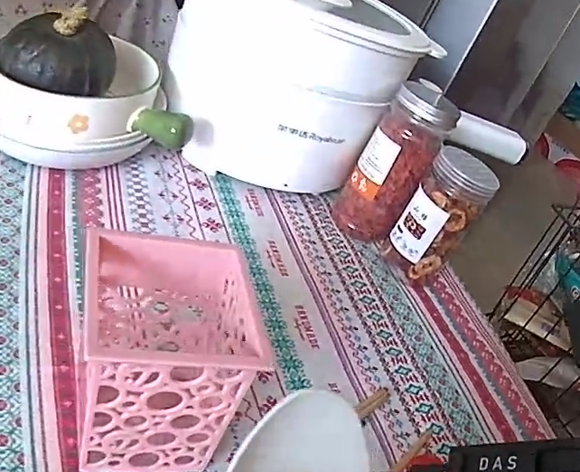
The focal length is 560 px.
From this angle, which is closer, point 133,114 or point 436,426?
point 436,426

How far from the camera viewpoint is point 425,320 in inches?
17.91

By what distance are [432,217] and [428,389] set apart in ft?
0.467

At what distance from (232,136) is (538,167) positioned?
2.125 metres

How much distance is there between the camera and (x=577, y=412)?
1.776ft

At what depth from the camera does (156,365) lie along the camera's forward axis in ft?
0.668

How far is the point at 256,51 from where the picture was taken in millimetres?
423

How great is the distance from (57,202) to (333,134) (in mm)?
231

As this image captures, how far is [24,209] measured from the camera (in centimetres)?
37.5

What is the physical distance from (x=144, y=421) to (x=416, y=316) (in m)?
0.283

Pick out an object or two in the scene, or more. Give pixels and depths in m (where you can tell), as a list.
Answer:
- pink perforated holder (166, 344)
- squash (62, 82): 0.386 m
- white cooker pot (297, 81): 0.431 m

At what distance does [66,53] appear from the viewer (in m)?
0.385

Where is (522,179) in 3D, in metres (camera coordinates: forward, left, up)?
(1.982, -0.873, 0.243)

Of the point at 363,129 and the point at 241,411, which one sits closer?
the point at 241,411

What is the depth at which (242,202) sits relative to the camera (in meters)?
0.483

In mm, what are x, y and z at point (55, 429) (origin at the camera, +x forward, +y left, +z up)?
(257, 123, -95)

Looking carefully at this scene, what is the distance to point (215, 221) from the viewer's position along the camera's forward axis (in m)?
0.449

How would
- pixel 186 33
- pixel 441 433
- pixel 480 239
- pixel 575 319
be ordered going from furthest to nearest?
pixel 480 239, pixel 186 33, pixel 441 433, pixel 575 319
